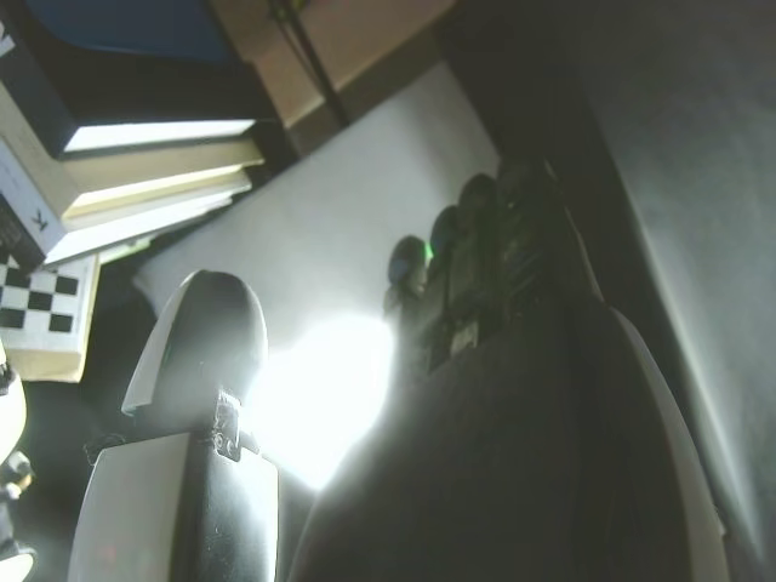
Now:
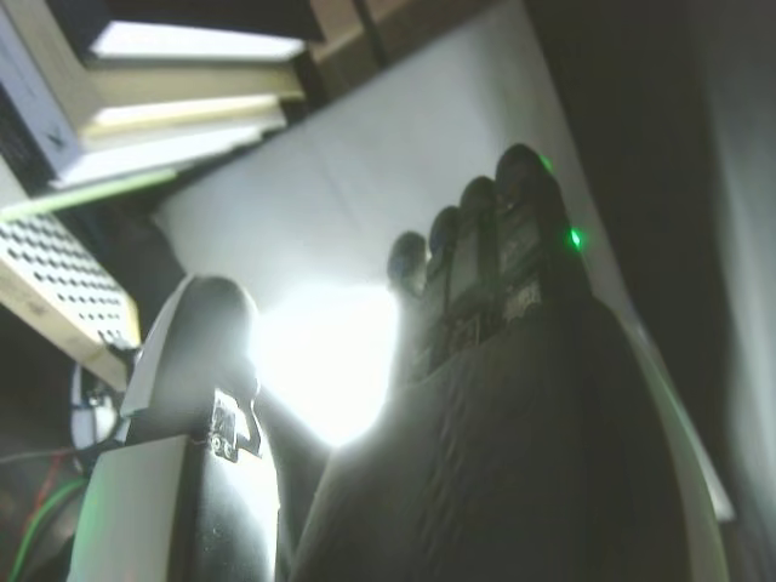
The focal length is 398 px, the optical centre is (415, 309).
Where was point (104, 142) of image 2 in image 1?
[84, 219]
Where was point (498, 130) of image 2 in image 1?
[439, 179]
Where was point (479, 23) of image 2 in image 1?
[413, 90]
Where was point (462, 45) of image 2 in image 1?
[400, 109]
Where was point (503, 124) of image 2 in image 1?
[443, 173]
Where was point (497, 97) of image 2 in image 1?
[435, 151]
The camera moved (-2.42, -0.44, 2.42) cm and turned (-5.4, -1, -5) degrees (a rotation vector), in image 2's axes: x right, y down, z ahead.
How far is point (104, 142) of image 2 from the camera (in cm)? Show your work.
Same point in image 1: (84, 219)
Lens distortion: small
With the camera's turn undone = (84, 219) rotated by (5.4, 1, 5) degrees = (97, 151)
Parallax in y = 151 - 142 = 9 px, too small to triangulate
Estimated depth ≈ 18.2 cm
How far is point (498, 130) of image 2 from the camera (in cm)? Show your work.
Same point in image 1: (439, 179)
Lens distortion: small
With the camera's turn undone = (439, 179) rotated by (5.4, 1, 5) degrees = (460, 139)
Parallax in x = 460 - 498 = -38 px
Pixels from centre = 460 - 415 = 45 px
Depth = (focal length * move right - pixels from centre * move ahead) / parallax = (398 * (-2.42) - 45 * 2.42) / (-38) = (-963.16 - 108.9) / (-38) = -1072.06 / (-38) = 28.2 cm
